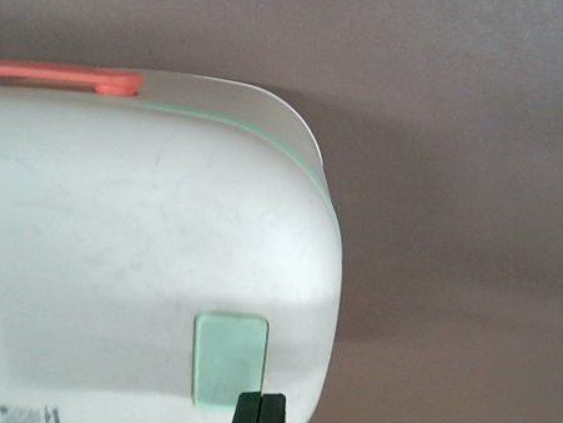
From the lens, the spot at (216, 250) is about 160 mm away.
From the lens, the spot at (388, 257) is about 357 mm away.
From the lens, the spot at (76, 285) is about 165 mm away.
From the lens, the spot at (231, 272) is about 163 mm away.
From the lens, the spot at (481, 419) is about 408 mm away.
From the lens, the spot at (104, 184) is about 157 mm away.
